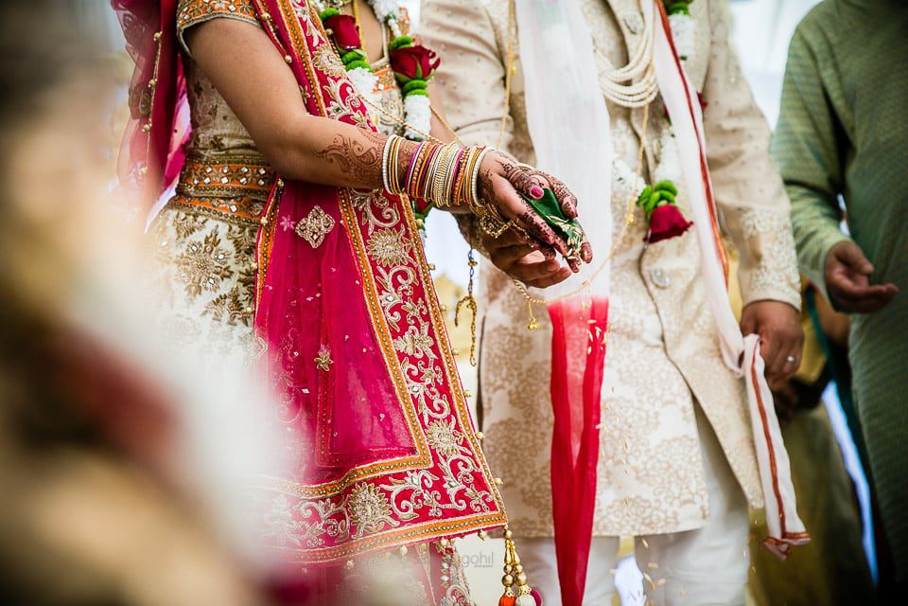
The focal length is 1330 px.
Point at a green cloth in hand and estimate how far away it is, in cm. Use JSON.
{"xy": [558, 221], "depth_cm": 134.5}
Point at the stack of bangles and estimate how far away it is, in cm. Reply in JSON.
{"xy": [442, 178], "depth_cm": 135.9}
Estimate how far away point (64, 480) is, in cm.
73.0
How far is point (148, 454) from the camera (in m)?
0.751
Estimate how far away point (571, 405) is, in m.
1.775
